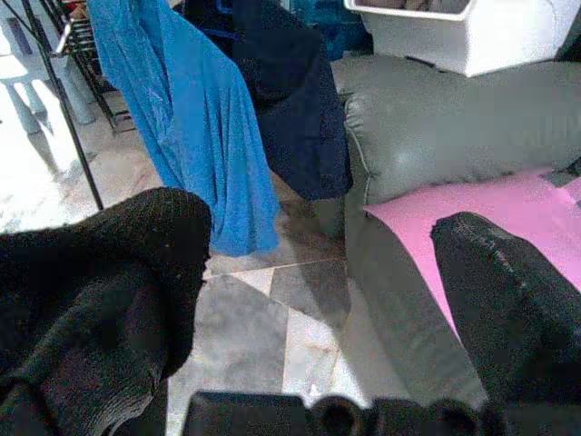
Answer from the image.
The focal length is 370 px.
(1) Could you work out the distance between pixel (352, 31) and pixel (463, 302), in centimetres? Round it.
Solution: 99
(2) Need the farther of pixel (218, 168) and pixel (222, 342) from the camera.
Solution: pixel (222, 342)
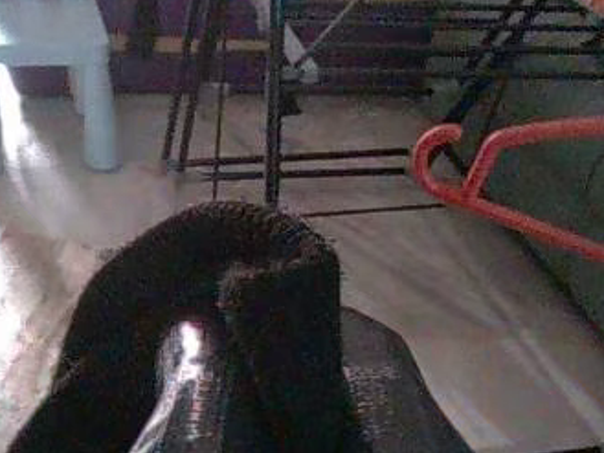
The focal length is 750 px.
(3) Could you work out the distance between pixel (72, 255) and pixel (184, 287), in centimetres? Round it.
Solution: 128
(4) Need the farther of pixel (184, 287) and pixel (296, 77) from the camera.
Solution: pixel (296, 77)
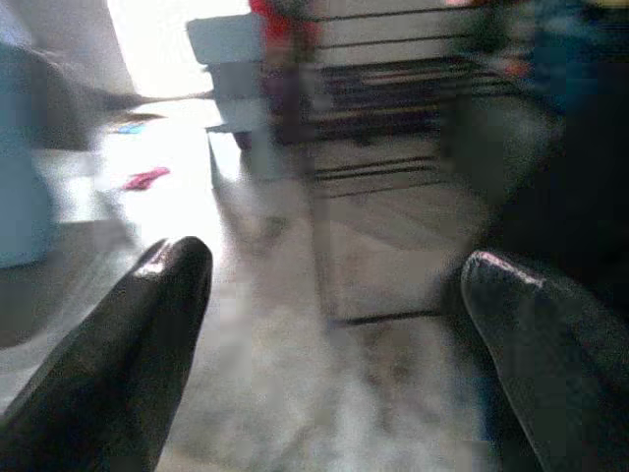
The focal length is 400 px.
(5) Could you work out the distance between pixel (45, 331) and pixel (444, 423), in centimetres? Round it.
Solution: 76
(6) Need the farther of pixel (523, 375) and pixel (45, 331) from the camera.
Solution: pixel (45, 331)
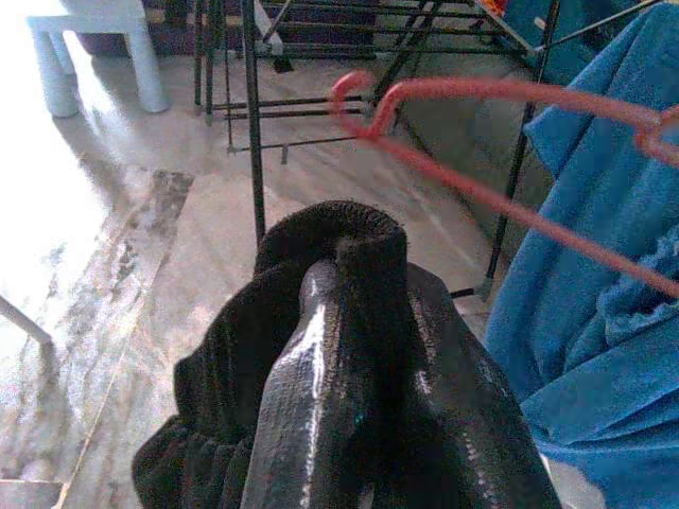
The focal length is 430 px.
(7) Could you work out the distance between pixel (193, 414) and pixel (341, 173), in centimetres? Round it.
Solution: 116
(8) Need the farther of pixel (398, 398) and pixel (341, 173) from the camera.
Solution: pixel (341, 173)
